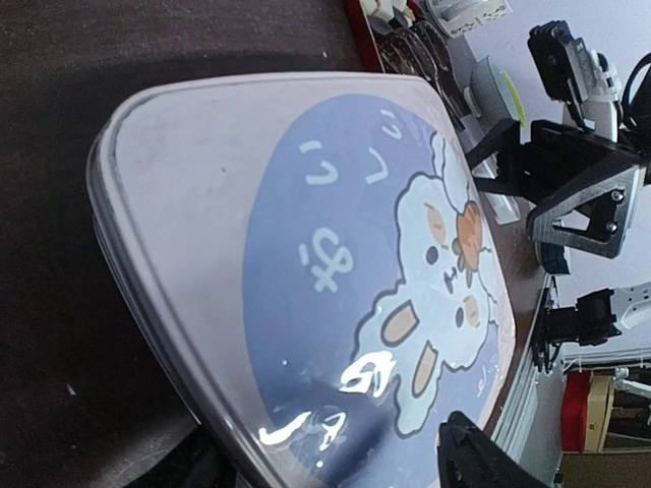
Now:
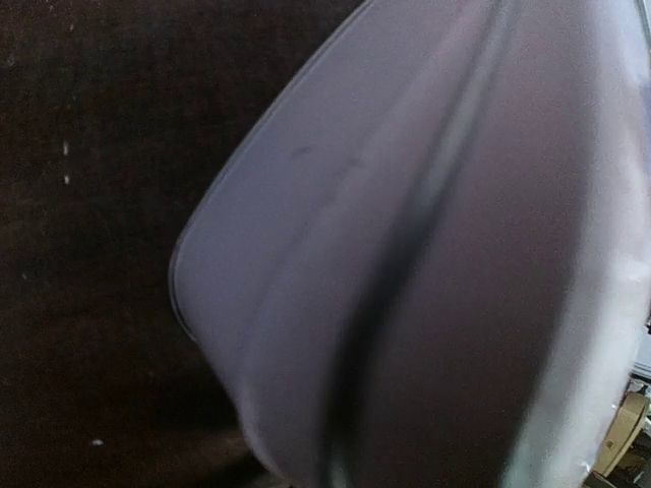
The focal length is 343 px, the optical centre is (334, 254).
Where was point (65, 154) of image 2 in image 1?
out of view
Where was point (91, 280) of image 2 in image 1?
out of view
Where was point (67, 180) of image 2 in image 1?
out of view
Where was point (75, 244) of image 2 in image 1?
out of view
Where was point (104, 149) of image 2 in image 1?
out of view
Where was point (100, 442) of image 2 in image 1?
on the gripper
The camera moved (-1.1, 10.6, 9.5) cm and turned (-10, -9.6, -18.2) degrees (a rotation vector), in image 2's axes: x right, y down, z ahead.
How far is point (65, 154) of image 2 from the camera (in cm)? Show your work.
Same point in image 1: out of view, so can't triangulate
Depth ≈ 4.9 cm
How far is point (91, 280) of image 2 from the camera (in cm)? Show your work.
Same point in image 1: out of view, so can't triangulate
Depth ≈ 5.6 cm
